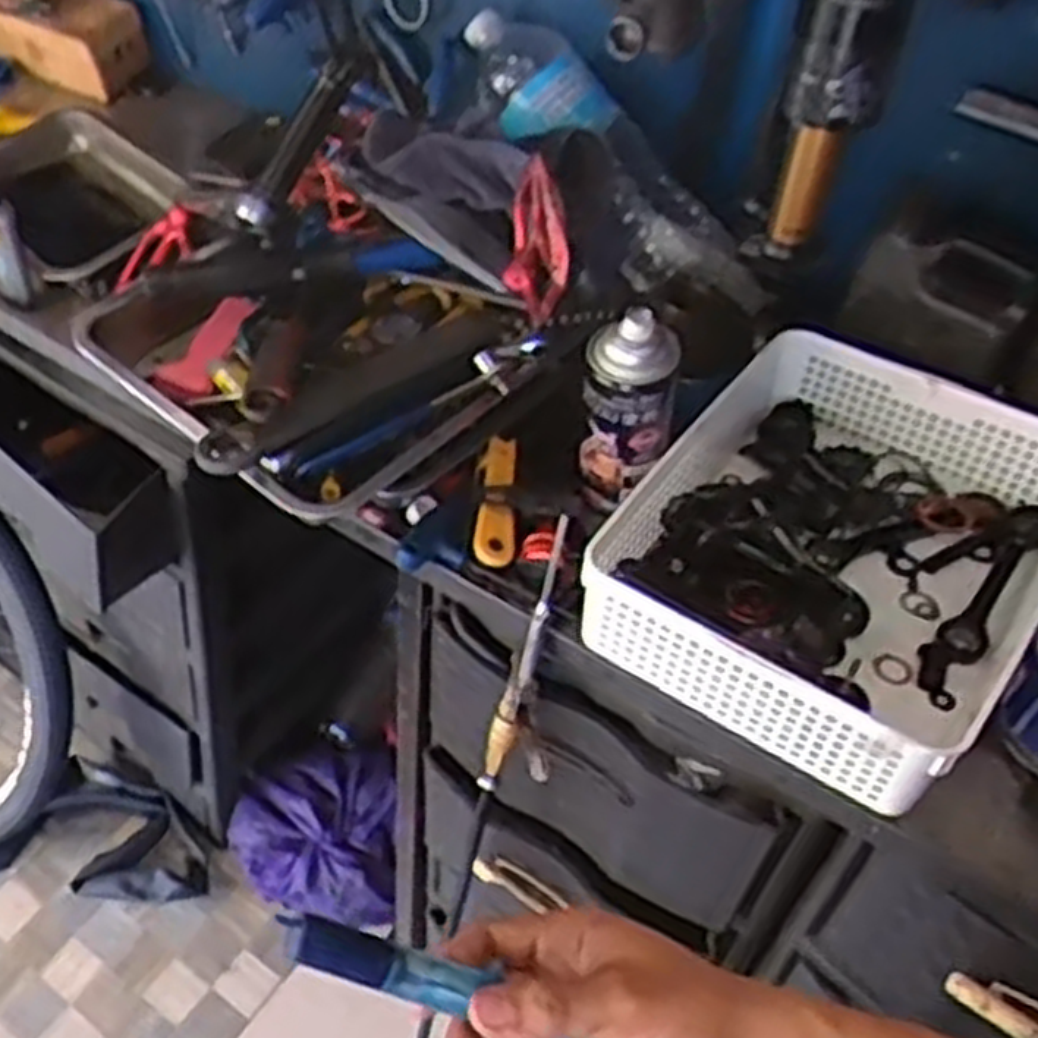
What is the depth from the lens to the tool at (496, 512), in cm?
87.6
